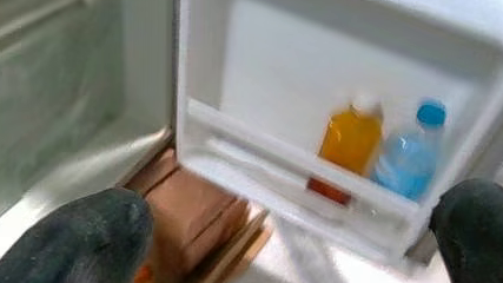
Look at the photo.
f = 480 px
Prompt: Is the width of the blue-capped bottle at (408, 163) over 9 cm?
Response: No

Prompt: To place the orange bottle at (353, 137) at the horizontal centre of the image, should we move it left or right?
Response: Left

Prompt: How must the blue-capped bottle at (408, 163) translate in the camera frame (left/right, up/down, forward/back) to arrive where the orange bottle at (353, 137) is? Measure in cm.
Response: Left 4.9 cm / up 2.7 cm / forward 1.9 cm

